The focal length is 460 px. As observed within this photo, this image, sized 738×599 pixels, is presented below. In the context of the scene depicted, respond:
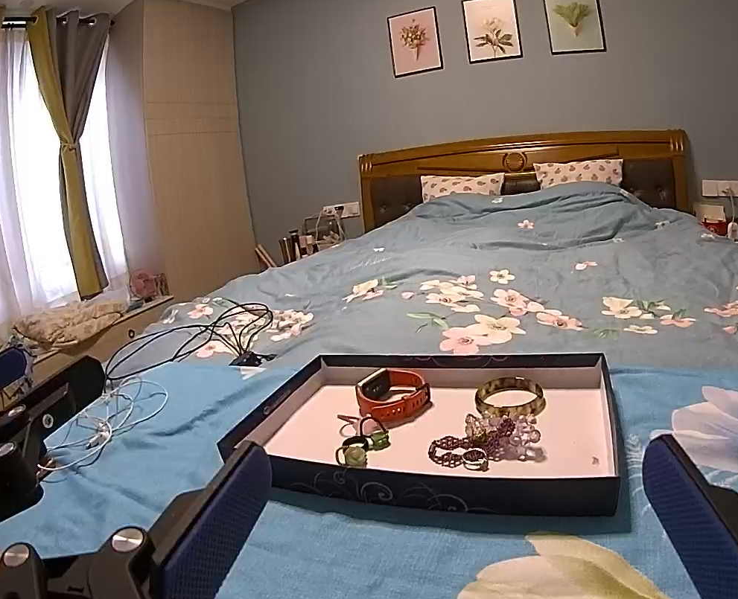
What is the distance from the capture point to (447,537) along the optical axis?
0.249 meters

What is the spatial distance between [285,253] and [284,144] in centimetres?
76.2

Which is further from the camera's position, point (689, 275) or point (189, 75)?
point (189, 75)

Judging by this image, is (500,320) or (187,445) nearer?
(187,445)

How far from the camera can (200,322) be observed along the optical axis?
1177 mm

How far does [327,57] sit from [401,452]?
2818mm

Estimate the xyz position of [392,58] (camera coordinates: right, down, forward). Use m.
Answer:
(0.087, -1.417, 2.429)

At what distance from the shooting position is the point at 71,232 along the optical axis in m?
2.238

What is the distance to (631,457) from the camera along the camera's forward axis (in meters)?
0.274

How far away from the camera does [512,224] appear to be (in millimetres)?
1848

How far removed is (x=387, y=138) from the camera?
2.595m

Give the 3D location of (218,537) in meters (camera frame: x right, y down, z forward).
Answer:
(-0.033, 0.048, 0.083)

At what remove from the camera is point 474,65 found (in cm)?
223.9

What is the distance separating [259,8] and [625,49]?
241.1 centimetres

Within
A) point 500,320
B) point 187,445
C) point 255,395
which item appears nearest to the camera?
point 187,445

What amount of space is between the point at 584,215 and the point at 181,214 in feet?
7.453

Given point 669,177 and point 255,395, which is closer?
point 255,395

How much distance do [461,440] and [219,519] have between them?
0.288m

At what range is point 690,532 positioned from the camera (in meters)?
0.068

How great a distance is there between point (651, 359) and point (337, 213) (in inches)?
97.05

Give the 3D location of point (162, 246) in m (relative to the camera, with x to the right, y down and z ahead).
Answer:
(-1.252, -0.319, 2.546)

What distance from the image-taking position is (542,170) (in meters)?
2.084

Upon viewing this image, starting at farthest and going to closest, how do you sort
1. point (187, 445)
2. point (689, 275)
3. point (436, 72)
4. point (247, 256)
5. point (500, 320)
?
point (247, 256) → point (436, 72) → point (689, 275) → point (500, 320) → point (187, 445)
